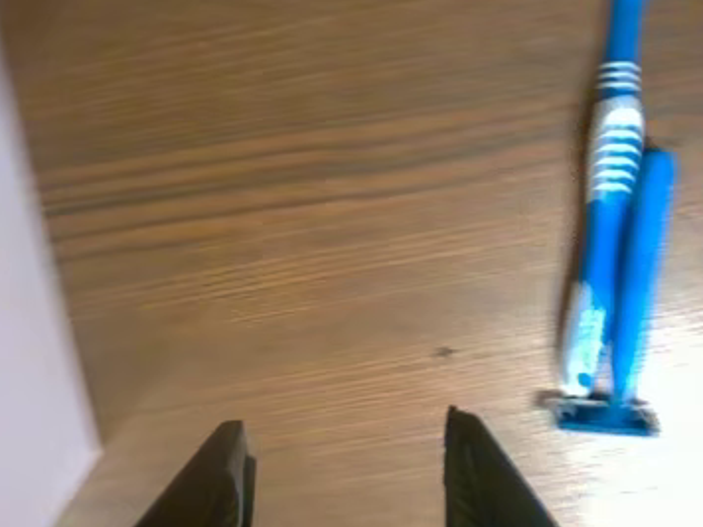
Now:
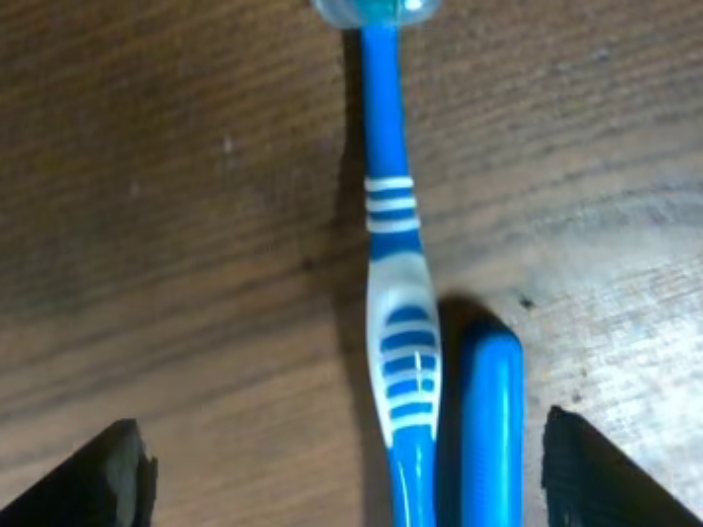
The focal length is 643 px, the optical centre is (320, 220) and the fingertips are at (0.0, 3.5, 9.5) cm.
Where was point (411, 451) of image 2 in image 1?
[613, 201]
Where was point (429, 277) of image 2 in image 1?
[640, 108]
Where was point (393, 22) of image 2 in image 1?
out of view
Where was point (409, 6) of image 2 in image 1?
out of view
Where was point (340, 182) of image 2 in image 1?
[586, 65]
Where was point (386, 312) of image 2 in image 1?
[611, 126]
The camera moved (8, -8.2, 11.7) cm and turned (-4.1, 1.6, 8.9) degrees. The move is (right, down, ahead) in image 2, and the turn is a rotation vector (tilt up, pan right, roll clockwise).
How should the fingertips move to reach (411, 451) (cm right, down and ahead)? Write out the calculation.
Same point in image 1: (613, 201)
Lens distortion: small
Corrected for the turn = (613, 201) rotated by (4.1, -1.6, -8.9) degrees = (584, 112)
Shift in y = 112 - 451 = -339 px
Pixels from centre = 112 - 220 = -108 px
Depth = (focal length * move down - pixels from centre * move ahead) / shift = (643 * (-8.2) - (-108) * 11.7) / (-339) = (-5272.6 - (-1263.6)) / (-339) = -4009 / (-339) = 11.8 cm
Right of the camera = (x - centre x) * depth / focal length = (411 - 320) * 11.8 / 643 = 1.7 cm
Down from the camera = (y - centre y) * depth / focal length = (451 - 220) * 11.8 / 643 = 4.2 cm
From the fingertips = (right, down, depth) - fingertips = (1.7, 4.2, 11.8) - (0.0, 3.5, 9.5) = (1.7, 0.7, 2.3) cm
Between the fingers? no
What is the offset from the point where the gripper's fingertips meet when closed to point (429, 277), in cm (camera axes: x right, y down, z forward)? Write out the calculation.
Same point in image 1: (640, 108)
Lens distortion: small
Corrected for the turn = (640, 108) rotated by (4.1, -1.6, -8.9) degrees = (599, 15)
Shift in y = 15 - 277 = -262 px
Pixels from centre = 15 - 220 = -205 px
Depth = (focal length * move down - pixels from centre * move ahead) / shift = (643 * (-8.2) - (-205) * 11.7) / (-262) = (-5272.6 - (-2398.5)) / (-262) = -2874.1 / (-262) = 11.0 cm
Right of the camera = (x - centre x) * depth / focal length = (429 - 320) * 11.0 / 643 = 1.9 cm
Down from the camera = (y - centre y) * depth / focal length = (277 - 220) * 11.0 / 643 = 1.0 cm
From the fingertips = (right, down, depth) - fingertips = (1.9, 1.0, 11.0) - (0.0, 3.5, 9.5) = (1.9, -2.5, 1.5) cm
Between the fingers? no
